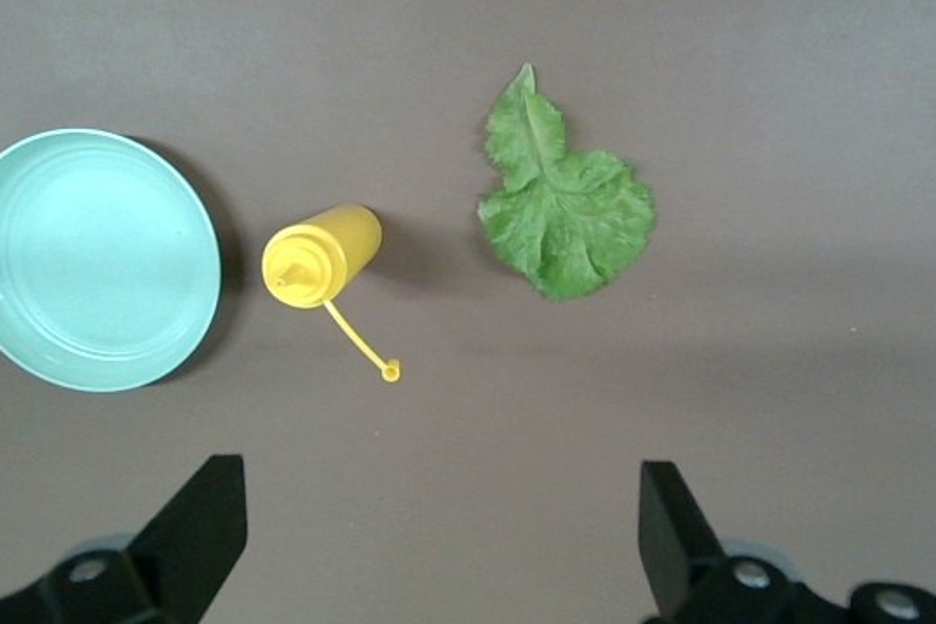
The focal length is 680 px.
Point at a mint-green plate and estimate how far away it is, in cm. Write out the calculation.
Position in the image: (88, 243)
Edge pixels: (88, 131), (88, 389)
Size in pixels = 389 - 131 = 258 px
Physical size ≈ 19.6 cm
Depth = focal length * physical size / size in pixels = 680 * 19.6 / 258 = 51.7 cm
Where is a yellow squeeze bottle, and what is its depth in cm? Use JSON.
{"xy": [311, 257], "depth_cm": 36.4}
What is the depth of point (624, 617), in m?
0.56
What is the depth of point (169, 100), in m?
0.50
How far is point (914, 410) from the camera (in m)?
0.53
